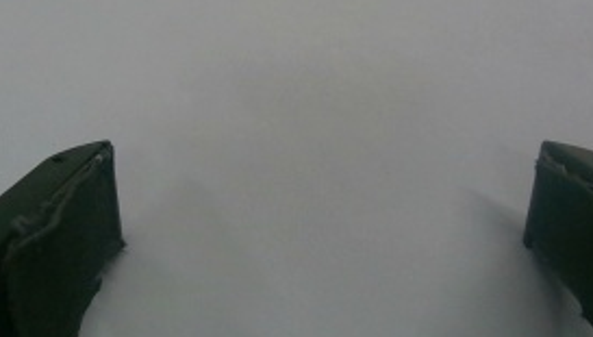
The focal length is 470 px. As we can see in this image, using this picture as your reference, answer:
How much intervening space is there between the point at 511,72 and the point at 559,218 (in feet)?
0.206

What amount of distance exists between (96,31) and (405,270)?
0.110 meters

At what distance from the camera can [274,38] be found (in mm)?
137

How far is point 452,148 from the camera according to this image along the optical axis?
0.117 m

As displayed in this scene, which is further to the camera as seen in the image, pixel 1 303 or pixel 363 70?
pixel 363 70

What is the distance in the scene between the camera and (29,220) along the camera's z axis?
6.4 cm

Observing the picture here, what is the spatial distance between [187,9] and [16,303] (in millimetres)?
107

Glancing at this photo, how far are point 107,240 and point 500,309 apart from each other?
8.0 centimetres

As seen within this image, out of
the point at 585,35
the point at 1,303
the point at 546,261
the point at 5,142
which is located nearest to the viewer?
the point at 1,303

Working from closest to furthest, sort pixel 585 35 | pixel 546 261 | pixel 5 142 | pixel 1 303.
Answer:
pixel 1 303 → pixel 546 261 → pixel 5 142 → pixel 585 35

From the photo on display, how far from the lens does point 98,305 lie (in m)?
0.088

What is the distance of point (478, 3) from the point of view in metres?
0.147

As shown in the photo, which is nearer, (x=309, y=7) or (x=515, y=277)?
(x=515, y=277)

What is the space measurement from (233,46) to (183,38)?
0.051ft

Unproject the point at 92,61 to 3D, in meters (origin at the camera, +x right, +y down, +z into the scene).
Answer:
(-0.058, -0.030, 0.131)

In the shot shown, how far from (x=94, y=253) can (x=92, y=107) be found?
55 mm

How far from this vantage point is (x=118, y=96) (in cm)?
12.4

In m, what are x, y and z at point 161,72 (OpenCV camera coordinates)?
(-0.038, -0.027, 0.129)

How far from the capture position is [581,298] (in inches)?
3.07

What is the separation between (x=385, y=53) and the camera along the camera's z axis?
0.134 metres

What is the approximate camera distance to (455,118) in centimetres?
12.1

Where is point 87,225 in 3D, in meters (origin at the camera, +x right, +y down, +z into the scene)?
(-0.034, 0.009, 0.078)

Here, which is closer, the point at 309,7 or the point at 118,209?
the point at 118,209
